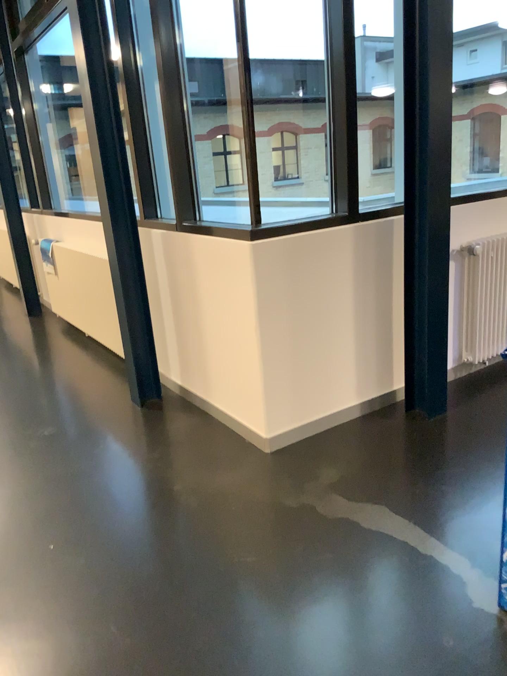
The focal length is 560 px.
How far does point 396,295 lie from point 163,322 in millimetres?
1413

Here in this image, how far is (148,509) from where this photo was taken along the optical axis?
2438 mm

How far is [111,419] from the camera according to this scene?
11.1ft

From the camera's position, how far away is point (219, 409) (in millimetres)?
3199

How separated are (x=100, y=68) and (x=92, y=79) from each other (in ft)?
0.29

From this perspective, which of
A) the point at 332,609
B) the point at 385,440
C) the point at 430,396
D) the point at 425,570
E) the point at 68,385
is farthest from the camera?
the point at 68,385

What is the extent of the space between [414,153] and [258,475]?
1684mm

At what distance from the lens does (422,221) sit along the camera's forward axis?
2.77 m

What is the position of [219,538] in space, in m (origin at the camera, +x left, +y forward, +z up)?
(0.13, 2.21, -0.82)

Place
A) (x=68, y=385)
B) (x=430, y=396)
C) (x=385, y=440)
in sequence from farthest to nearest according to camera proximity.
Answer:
(x=68, y=385) > (x=430, y=396) > (x=385, y=440)

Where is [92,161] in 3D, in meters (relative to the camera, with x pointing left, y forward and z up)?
(0.88, 3.09, 0.93)

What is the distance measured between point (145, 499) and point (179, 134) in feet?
6.16

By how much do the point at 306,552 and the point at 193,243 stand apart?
5.37 ft

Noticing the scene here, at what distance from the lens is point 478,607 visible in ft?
5.81

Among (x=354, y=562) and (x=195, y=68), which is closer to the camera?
(x=354, y=562)

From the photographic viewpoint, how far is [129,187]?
3404 mm

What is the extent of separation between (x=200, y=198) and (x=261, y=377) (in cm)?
152

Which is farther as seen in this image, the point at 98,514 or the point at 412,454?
the point at 412,454

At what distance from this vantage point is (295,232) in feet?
8.67

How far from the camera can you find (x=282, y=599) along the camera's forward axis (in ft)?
6.13

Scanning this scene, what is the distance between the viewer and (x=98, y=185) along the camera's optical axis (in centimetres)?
313

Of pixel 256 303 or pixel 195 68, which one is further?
pixel 195 68

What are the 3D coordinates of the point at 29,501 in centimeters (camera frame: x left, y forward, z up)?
(103, 258, -79)
